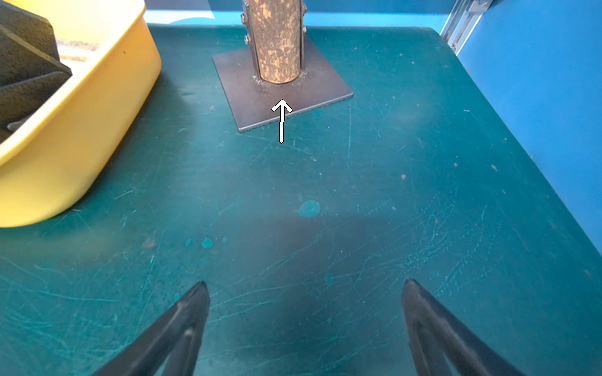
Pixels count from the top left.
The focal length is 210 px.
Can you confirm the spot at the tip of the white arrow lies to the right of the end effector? No.
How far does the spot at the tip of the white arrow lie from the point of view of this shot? About 25.8 cm.
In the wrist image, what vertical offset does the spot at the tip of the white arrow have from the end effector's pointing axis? 5.5 cm up.
